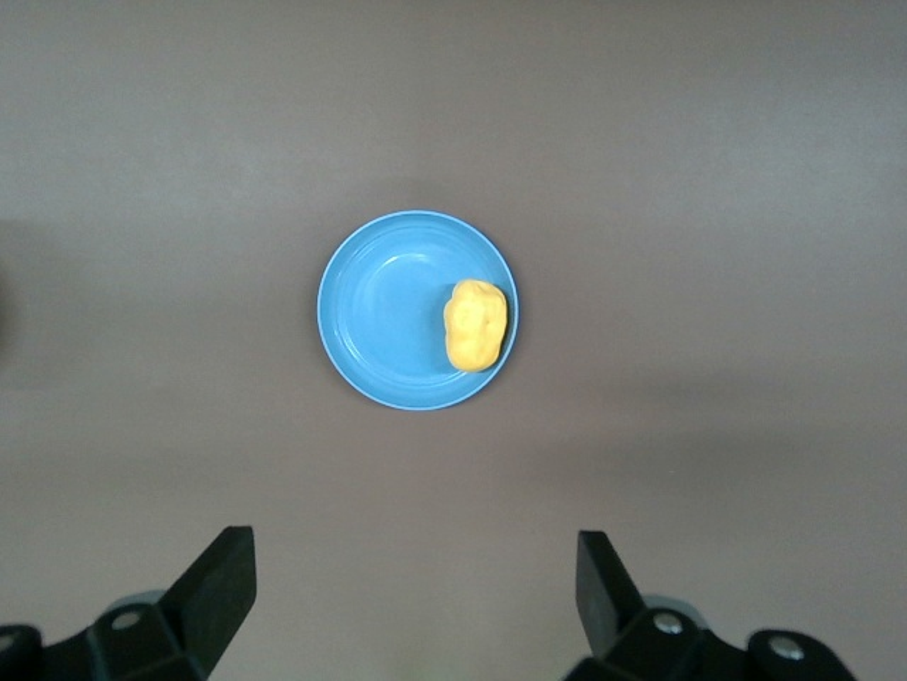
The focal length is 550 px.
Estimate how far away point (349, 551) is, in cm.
61.0
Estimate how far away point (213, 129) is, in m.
0.539
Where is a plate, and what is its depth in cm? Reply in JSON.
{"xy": [389, 280], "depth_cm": 55.9}
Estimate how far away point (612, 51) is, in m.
0.527
